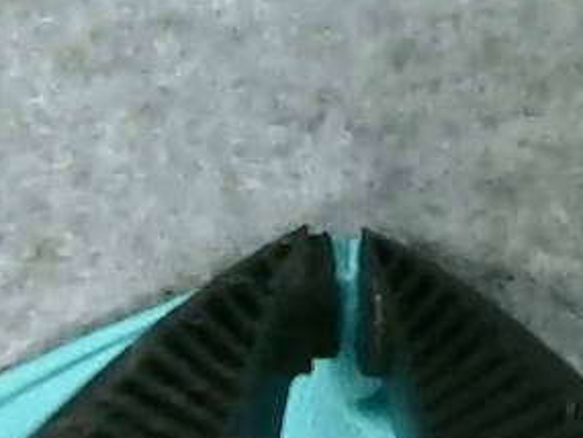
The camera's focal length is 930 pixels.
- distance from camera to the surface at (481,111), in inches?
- roughly 5 in
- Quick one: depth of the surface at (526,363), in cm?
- roughly 10 cm
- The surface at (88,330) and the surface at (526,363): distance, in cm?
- roughly 8 cm
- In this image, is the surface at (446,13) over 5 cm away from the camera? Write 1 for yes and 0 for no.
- 1
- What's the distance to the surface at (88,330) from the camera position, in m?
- roughly 0.15 m
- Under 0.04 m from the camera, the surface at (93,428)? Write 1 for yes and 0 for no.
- 0
